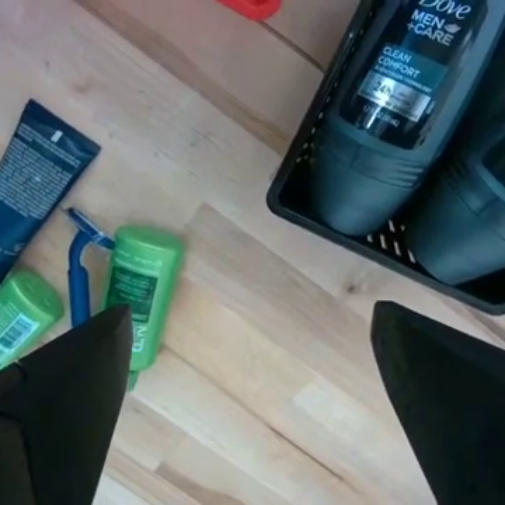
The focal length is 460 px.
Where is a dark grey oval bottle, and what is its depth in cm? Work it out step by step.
Location: (428, 42)
Opposite edges: (343, 75), (451, 129)
Size in pixels = sqrt((451 - 343)**2 + (129 - 75)**2) = 121 px
True size ~ 4.2 cm
Distance = focal length * true size / size in pixels = 460 * 4.2 / 121 = 16.0 cm
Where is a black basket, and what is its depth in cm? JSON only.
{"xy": [491, 293], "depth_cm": 18.9}
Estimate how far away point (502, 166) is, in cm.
15.8
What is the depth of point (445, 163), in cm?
17.6
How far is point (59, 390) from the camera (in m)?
0.07
